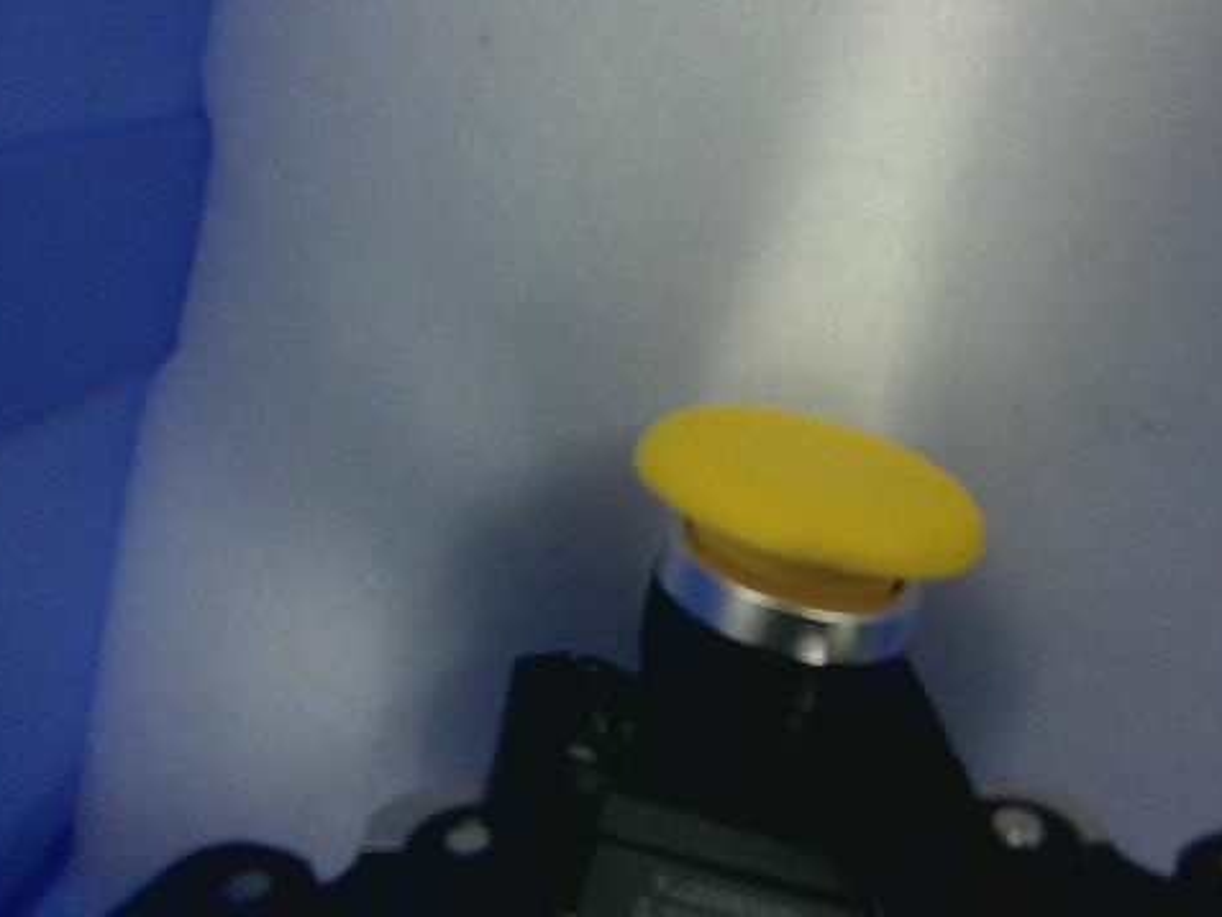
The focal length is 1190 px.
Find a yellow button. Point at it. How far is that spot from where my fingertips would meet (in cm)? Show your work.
Where the fingertips would meet: at (710, 731), depth ≈ 16.0 cm
Yellow button: at (818, 513), depth ≈ 14.3 cm
Ahead = object depth − fingertip depth = 14.3 − 16.0 = -1.7 cm
Right of the fingertips ≈ 1.2 cm
Down from the fingertips ≈ -3.2 cm
Total distance = √(ahead² + right² + down²) = √((-1.7)² + 1.2² + (-3.2)²) = 3.8 cm
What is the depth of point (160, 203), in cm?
15.5
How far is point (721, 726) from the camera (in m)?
0.137
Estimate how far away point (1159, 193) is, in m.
0.155
